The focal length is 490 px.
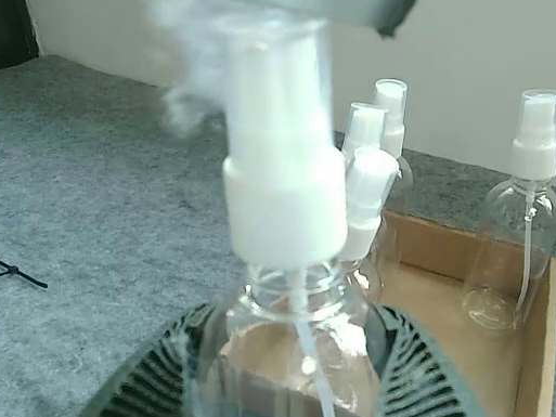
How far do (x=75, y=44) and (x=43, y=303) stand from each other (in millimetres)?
475

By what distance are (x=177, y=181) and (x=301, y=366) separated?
36.9 centimetres

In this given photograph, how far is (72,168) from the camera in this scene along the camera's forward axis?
0.47 metres

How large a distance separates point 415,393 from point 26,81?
689 mm

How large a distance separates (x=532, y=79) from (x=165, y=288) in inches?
13.42

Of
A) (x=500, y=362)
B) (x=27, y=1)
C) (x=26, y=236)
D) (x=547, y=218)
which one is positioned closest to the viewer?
(x=547, y=218)

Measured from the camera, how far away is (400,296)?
322 mm

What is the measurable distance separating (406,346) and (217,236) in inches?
11.47

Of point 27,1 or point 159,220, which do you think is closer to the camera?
point 159,220

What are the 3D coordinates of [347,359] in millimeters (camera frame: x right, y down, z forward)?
(14, 31, 99)

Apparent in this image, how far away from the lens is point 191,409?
9.1 centimetres

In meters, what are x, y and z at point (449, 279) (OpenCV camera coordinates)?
(0.120, 0.050, 0.334)

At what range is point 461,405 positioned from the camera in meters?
0.08

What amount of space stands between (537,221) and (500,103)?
0.688ft

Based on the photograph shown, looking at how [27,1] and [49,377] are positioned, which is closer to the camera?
[49,377]

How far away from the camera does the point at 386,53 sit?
18.18 inches

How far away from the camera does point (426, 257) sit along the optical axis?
0.33 meters

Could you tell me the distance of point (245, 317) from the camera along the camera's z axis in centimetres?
10.3

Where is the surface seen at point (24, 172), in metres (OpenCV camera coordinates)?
(-0.231, -0.032, 0.466)

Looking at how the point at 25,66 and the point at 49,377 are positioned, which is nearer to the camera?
the point at 49,377

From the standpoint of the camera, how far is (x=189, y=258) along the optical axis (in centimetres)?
36.0

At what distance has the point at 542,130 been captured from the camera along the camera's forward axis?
0.23 m

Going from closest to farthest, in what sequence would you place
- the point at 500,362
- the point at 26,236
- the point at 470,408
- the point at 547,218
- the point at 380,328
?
the point at 470,408, the point at 380,328, the point at 547,218, the point at 500,362, the point at 26,236
